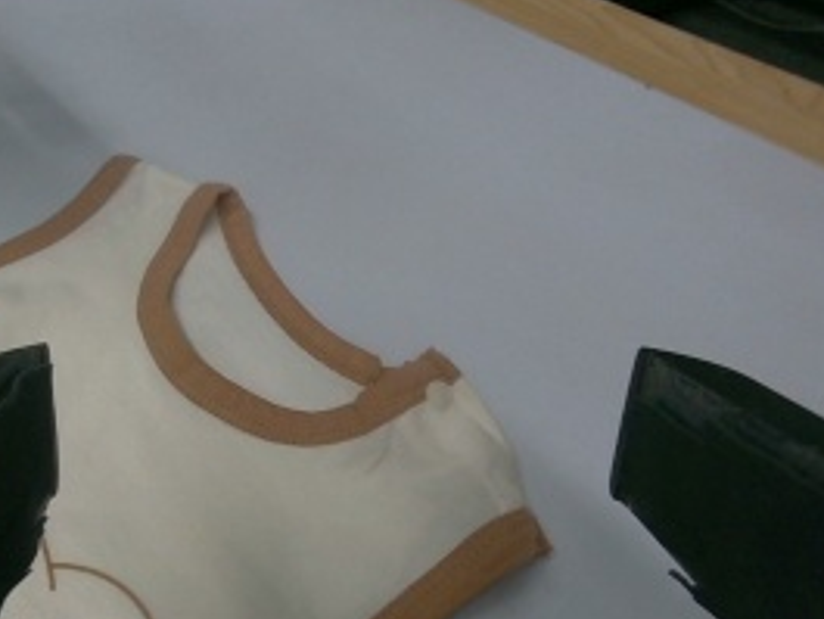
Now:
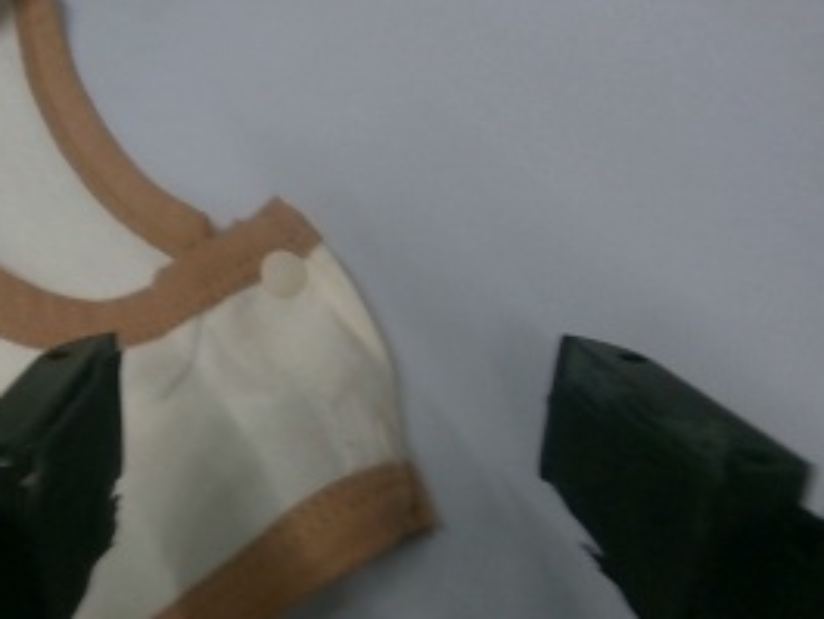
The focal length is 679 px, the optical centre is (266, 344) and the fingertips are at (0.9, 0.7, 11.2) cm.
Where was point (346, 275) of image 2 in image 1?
[477, 396]
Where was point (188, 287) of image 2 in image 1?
[381, 404]
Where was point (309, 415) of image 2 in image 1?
[472, 480]
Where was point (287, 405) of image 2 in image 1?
[456, 475]
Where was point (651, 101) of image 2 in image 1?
[657, 282]
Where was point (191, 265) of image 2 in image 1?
[380, 390]
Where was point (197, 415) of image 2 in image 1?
[395, 483]
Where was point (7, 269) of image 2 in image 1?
[250, 391]
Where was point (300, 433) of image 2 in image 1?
[467, 492]
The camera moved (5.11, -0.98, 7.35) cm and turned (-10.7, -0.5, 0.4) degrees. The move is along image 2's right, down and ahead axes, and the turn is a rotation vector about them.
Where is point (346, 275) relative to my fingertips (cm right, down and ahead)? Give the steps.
In image 1: (477, 396)
Lens distortion: small
Without the rotation = (477, 396) rotated by (10.7, 0.5, -0.4) degrees = (484, 267)
Shift in x = 484 − 346 = 138 px
Pixels from centre = 484 − 266 = 218 px
Depth = (focal length × move right − pixels from centre × move ahead) / shift = (679 × 5.11 − 218 × 7.35) / 138 = (3469.69 − 1602.3) / 138 = 1867.39 / 138 = 13.5 cm
Right of the camera = (x − centre x) × depth / focal length = (346 − 266) × 13.5 / 679 = 1.6 cm
Down from the camera = (y − centre y) × depth / focal length = (275 − 344) × 13.5 / 679 = -1.4 cm
Offset = (right, down, depth) − fingertips = (1.6, -1.4, 13.5) − (0.9, 0.7, 11.2) = (0.7, -2.1, 2.3) cm
Between the fingers? no
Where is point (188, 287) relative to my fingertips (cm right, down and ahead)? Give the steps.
In image 1: (381, 404)
Lens distortion: small
Without the rotation = (381, 404) rotated by (10.7, 0.5, -0.4) degrees = (387, 276)
Shift in x = 387 − 188 = 199 px
Pixels from centre = 387 − 266 = 121 px
Depth = (focal length × move right − pixels from centre × move ahead) / shift = (679 × 5.11 − 121 × 7.35) / 199 = (3469.69 − 889.35) / 199 = 2580.34 / 199 = 13.0 cm
Right of the camera = (x − centre x) × depth / focal length = (188 − 266) × 13.0 / 679 = -1.5 cm
Down from the camera = (y − centre y) × depth / focal length = (287 − 344) × 13.0 / 679 = -1.1 cm
Offset = (right, down, depth) − fingertips = (-1.5, -1.1, 13.0) − (0.9, 0.7, 11.2) = (-2.4, -1.8, 1.8) cm
Between the fingers? no
